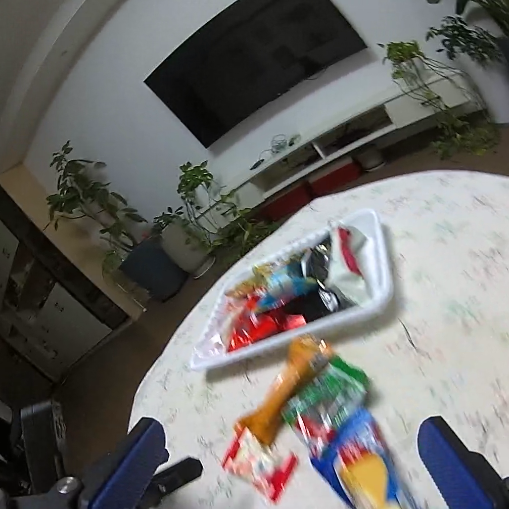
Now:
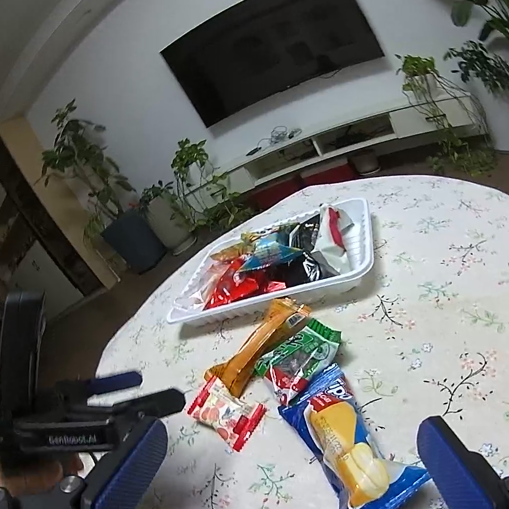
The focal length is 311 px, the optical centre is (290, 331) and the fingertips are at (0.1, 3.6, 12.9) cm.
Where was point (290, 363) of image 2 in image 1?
[317, 410]
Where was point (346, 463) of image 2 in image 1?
out of view
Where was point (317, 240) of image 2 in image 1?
[330, 266]
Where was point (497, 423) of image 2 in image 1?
out of view
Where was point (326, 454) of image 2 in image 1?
out of view
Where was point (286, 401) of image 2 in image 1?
[316, 453]
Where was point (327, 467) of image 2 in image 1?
out of view
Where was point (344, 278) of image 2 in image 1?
[364, 308]
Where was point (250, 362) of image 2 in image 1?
[277, 411]
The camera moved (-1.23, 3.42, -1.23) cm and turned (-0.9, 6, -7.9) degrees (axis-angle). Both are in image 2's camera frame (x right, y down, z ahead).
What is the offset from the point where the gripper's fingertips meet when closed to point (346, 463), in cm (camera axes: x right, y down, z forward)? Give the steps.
Match in image 1: out of view, so can't triangulate
Estimated depth ~ 15.4 cm
Right of the camera ~ 3.0 cm
Down from the camera ~ 7.0 cm
Offset = (right, down, depth) - fingertips = (3.0, 7.0, 15.4) - (0.1, 3.6, 12.9) = (2.9, 3.4, 2.5) cm
Between the fingers? no
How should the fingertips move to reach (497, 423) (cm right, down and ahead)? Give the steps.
Match in image 1: out of view, so can't triangulate
Estimated depth ~ 15.7 cm
Right of the camera ~ 13.0 cm
Down from the camera ~ 5.8 cm
Offset = (right, down, depth) - fingertips = (13.0, 5.8, 15.7) - (0.1, 3.6, 12.9) = (12.9, 2.2, 2.8) cm
Between the fingers? no
